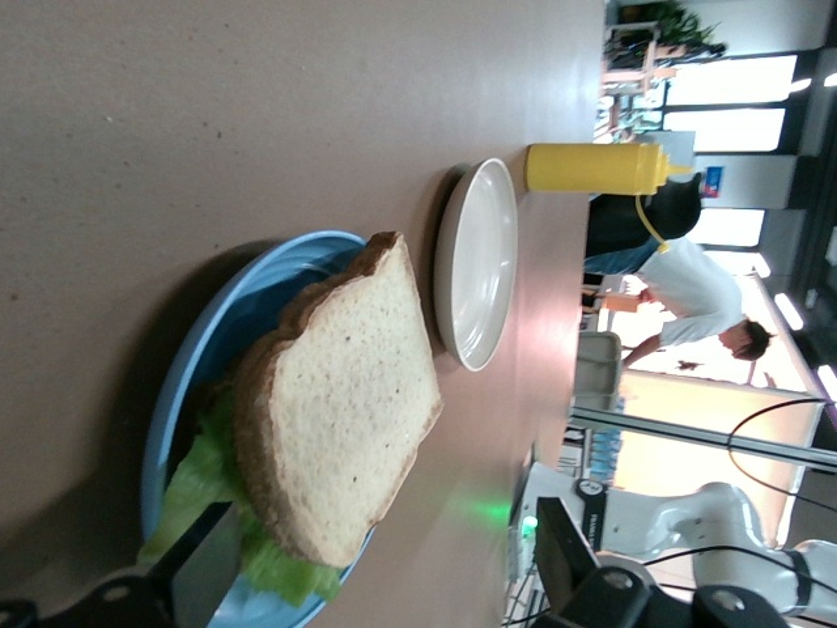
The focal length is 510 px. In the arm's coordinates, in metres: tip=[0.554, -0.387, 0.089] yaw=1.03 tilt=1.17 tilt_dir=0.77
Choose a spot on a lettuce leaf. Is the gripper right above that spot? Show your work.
Lettuce leaf: at (207, 476)
Where the gripper would land: (291, 482)
Error right in the image: about -0.015 m
Error up in the image: about 0.006 m
Image right, in the arm's axes = (cos(yaw), sin(yaw)) = (cos(1.03), sin(1.03)) = (0.515, 0.857)
Image up, in the arm's axes = (-sin(yaw), cos(yaw)) = (-0.857, 0.515)
Move = error right * image right + error up * image up = -0.015 * (0.515, 0.857) + 0.006 * (-0.857, 0.515) = (-0.013, -0.010) m
Goal = tip + move = (0.554, -0.387) + (-0.013, -0.010) = (0.541, -0.397) m
Length of the move = sqrt((-0.013)^2 + (-0.010)^2) = 0.016 m
Lined up (within 0.02 m)? 0.016 < 0.02, so yes
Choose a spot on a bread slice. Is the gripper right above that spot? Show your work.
Bread slice: at (338, 399)
Where the gripper would land: (291, 482)
Error right in the image: about 0.036 m
Error up in the image: about 0.014 m
Image right, in the arm's axes = (cos(yaw), sin(yaw)) = (cos(1.03), sin(1.03)) = (0.515, 0.857)
Image up, in the arm's axes = (-sin(yaw), cos(yaw)) = (-0.857, 0.515)
Move = error right * image right + error up * image up = 0.036 * (0.515, 0.857) + 0.014 * (-0.857, 0.515) = (0.007, 0.038) m
Goal = tip + move = (0.554, -0.387) + (0.007, 0.038) = (0.561, -0.349) m
Length of the move = sqrt(0.007^2 + 0.038^2) = 0.039 m
Lined up (within 0.02 m)? 0.039 >= 0.02, so no
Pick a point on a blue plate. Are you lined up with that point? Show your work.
Blue plate: at (242, 313)
Where the gripper would land: (291, 482)
Error right in the image: about 0.042 m, after correcting for the viewing angle (in raw pixels, the point is left of the landing spot)
Error up in the image: about 0.044 m
Image right, in the arm's axes = (cos(yaw), sin(yaw)) = (cos(1.03), sin(1.03)) = (0.515, 0.857)
Image up, in the arm's axes = (-sin(yaw), cos(yaw)) = (-0.857, 0.515)
Move = error right * image right + error up * image up = 0.042 * (0.515, 0.857) + 0.044 * (-0.857, 0.515) = (-0.016, 0.059) m
Goal = tip + move = (0.554, -0.387) + (-0.016, 0.059) = (0.538, -0.328) m
Length of the move = sqrt((-0.016)^2 + 0.059^2) = 0.061 m
Lined up (within 0.02 m)? 0.061 >= 0.02, so no
